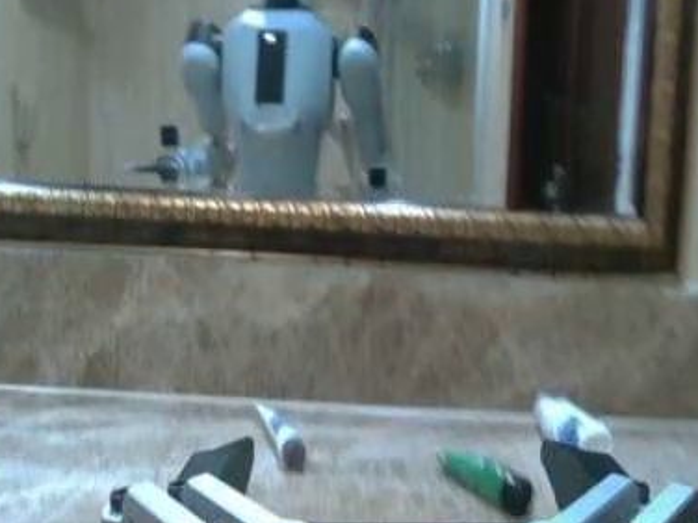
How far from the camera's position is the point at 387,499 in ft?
1.69

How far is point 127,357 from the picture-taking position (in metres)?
0.71

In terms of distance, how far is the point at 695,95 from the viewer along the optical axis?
669mm

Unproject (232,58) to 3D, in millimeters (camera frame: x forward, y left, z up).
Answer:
(1527, 290, 382)

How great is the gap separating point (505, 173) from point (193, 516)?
1.76 metres

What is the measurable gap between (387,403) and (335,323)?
0.09 meters

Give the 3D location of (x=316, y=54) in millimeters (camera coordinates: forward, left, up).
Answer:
(1519, 81, 388)

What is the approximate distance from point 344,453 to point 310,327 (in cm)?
13.9

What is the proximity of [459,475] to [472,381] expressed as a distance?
16.1cm

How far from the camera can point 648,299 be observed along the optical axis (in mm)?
681

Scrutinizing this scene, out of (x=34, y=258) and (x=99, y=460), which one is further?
(x=34, y=258)

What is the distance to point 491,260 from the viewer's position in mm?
682

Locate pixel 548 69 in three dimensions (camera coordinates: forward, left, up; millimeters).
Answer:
(1774, -593, 427)

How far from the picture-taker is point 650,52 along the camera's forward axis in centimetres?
65.5

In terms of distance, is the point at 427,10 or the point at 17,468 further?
the point at 427,10

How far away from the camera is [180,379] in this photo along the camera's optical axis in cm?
70.7

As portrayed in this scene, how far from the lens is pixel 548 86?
5.829ft

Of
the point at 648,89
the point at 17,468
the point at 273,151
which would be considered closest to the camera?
the point at 17,468

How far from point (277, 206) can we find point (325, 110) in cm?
90.1

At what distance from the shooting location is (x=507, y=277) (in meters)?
0.68

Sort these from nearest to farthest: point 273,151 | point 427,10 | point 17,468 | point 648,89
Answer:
point 17,468 < point 648,89 < point 273,151 < point 427,10

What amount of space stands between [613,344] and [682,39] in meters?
0.27

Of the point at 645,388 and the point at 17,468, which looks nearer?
the point at 17,468
